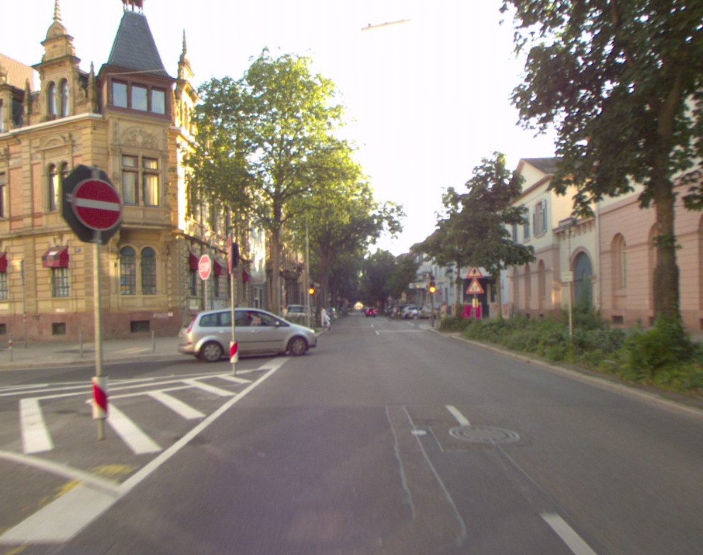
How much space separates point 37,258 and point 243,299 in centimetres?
1610

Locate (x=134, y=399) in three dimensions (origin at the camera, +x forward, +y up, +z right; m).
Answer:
(9.86, -2.31, -4.09)

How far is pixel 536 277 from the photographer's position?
34.0 m

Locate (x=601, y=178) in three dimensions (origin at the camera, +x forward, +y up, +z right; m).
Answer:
(11.01, 1.98, 5.06)

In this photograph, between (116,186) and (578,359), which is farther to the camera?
(116,186)

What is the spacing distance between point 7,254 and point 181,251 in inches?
341

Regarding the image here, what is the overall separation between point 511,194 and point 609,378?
1311 cm

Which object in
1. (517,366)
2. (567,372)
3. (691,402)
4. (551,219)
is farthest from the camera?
(551,219)

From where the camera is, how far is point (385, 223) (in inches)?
1801

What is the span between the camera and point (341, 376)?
511 inches

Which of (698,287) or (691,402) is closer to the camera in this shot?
(691,402)

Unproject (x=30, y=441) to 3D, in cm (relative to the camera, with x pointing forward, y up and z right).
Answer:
(679, -215, -421)

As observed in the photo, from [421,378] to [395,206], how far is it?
30728mm

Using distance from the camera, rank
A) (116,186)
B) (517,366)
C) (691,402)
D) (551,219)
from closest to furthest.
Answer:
(691,402)
(517,366)
(116,186)
(551,219)

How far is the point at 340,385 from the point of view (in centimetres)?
1032

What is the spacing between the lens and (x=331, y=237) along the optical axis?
39.6 m

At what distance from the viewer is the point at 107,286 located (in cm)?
2373

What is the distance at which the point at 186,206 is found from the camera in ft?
89.0

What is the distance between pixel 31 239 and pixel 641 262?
27947 millimetres

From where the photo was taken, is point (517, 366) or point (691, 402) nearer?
point (691, 402)

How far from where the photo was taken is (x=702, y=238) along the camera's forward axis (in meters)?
17.9

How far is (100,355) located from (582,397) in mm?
15638

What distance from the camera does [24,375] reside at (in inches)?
585
